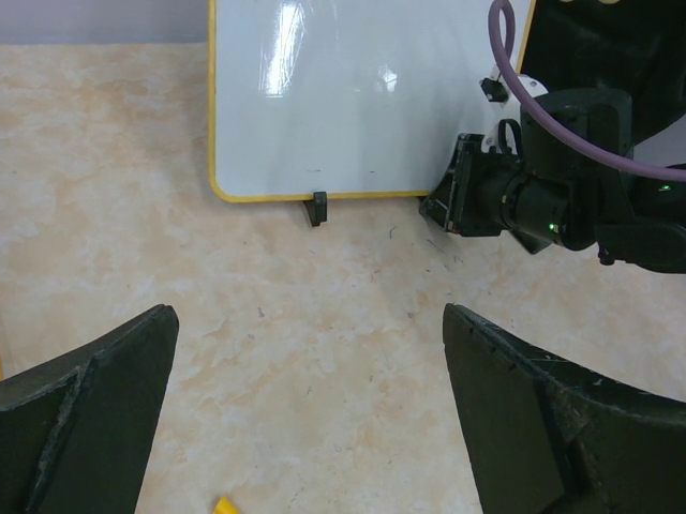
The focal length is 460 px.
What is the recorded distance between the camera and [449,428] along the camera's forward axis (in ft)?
1.396

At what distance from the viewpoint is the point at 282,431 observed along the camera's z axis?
0.372 metres

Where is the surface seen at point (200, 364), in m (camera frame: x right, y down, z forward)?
(-0.119, 0.090, 0.377)

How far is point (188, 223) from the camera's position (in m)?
0.445

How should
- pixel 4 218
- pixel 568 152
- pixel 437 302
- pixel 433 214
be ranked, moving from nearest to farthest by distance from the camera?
1. pixel 568 152
2. pixel 4 218
3. pixel 437 302
4. pixel 433 214

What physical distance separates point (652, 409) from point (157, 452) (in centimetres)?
34.2

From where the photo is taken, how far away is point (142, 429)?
0.381 feet

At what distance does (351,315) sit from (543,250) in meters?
0.296

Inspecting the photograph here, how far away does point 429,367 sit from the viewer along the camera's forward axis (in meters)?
0.452

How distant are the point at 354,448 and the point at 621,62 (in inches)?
20.07

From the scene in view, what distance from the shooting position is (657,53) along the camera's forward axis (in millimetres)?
524

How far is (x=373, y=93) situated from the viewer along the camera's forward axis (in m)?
0.463

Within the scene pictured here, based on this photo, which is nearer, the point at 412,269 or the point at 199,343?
the point at 199,343

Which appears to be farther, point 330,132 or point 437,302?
point 437,302

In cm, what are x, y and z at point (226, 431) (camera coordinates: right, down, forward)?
(-9.2, 13.7, 35.7)

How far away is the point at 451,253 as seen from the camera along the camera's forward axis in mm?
545

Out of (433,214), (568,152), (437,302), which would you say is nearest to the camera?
(568,152)

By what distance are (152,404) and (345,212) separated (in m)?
0.412

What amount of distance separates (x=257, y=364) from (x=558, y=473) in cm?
33.7

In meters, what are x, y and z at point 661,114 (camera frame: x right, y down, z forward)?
(0.365, -0.164, 0.556)

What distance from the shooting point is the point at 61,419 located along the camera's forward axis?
0.256ft

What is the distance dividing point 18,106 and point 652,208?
1.868 ft

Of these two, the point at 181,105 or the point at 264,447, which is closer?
the point at 264,447
